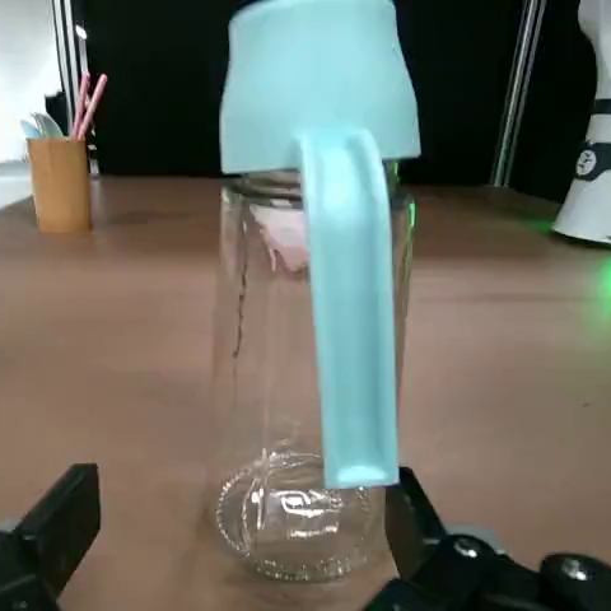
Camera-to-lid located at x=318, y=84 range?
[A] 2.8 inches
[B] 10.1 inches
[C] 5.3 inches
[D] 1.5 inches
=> [C]
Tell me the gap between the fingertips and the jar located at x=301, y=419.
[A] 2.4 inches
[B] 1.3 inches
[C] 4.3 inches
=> [B]
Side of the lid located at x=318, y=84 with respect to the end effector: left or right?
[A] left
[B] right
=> [B]
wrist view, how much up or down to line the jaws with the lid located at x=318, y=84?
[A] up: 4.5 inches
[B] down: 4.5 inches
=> [A]
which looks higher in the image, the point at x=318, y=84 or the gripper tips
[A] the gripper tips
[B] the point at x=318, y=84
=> [B]
